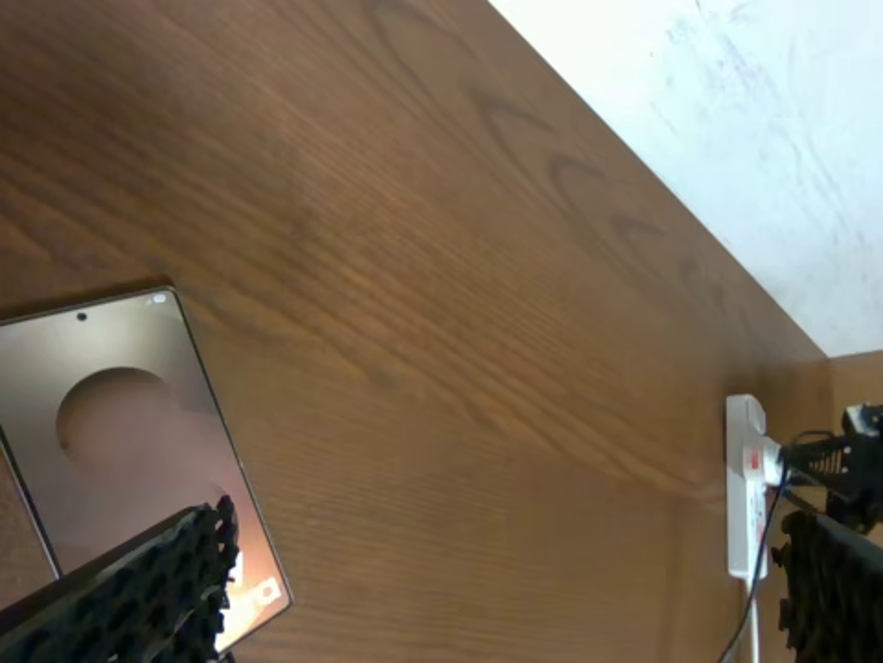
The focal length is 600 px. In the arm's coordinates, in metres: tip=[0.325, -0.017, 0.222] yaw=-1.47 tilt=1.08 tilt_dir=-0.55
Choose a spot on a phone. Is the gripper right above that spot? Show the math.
Phone: pixel (89, 374)
Going straight down, the gripper lands at: (94, 529)
Gap right in the image ≈ -0.017 m
Gap up in the image ≈ 0.060 m
Image right, in the arm's axes = (cos(yaw), sin(yaw)) = (cos(-1.47), sin(-1.47)) = (0.101, -0.995)
Image up, in the arm's axes = (-sin(yaw), cos(yaw)) = (0.995, 0.101)
Move = gap right × image right + gap up × image up = -0.017 × (0.101, -0.995) + 0.060 × (0.995, 0.101) = (0.058, 0.023) m
Goal = tip + move = (0.325, -0.017) + (0.058, 0.023) = (0.383, 0.006) m
Length of the move = √(0.058² + 0.023²) = 0.062 m
Lined up (within 0.02 m)? 0.062 ≥ 0.02, so no
